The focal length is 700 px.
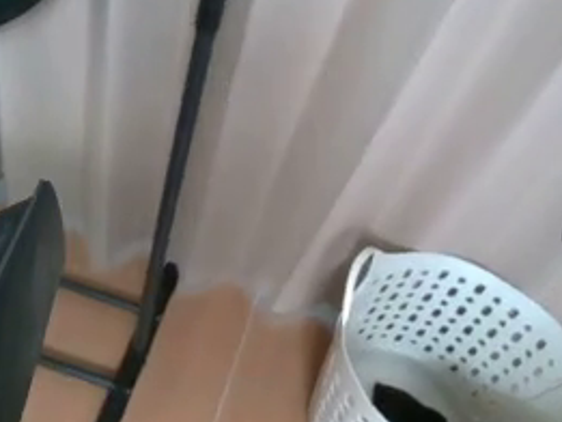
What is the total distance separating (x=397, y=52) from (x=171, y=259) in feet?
2.211

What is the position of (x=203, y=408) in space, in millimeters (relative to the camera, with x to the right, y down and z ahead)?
(-143, 362, 1259)

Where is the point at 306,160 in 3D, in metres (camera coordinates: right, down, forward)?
(0.040, -0.080, 1.123)

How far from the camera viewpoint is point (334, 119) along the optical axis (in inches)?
40.68

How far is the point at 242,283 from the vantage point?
4.720 feet

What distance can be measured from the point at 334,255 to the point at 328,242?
48 millimetres

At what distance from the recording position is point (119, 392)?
3.935 feet

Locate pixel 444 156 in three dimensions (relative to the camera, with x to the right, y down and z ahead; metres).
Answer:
(0.239, -0.080, 1.035)

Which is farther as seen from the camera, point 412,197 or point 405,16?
point 412,197

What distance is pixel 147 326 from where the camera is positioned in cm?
119.5

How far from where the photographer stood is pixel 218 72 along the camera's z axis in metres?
0.997

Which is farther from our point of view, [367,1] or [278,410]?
[278,410]

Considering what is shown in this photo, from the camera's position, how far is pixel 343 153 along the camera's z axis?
1.060 m

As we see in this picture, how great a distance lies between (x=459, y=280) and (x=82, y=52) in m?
0.747

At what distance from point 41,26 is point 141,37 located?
7.19 inches

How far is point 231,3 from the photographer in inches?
36.11

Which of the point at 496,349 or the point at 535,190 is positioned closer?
the point at 535,190

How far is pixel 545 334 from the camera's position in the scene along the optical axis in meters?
1.219

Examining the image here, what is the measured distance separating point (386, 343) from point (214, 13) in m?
0.902

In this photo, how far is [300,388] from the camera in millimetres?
1341

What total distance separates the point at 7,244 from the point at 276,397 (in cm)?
126.4
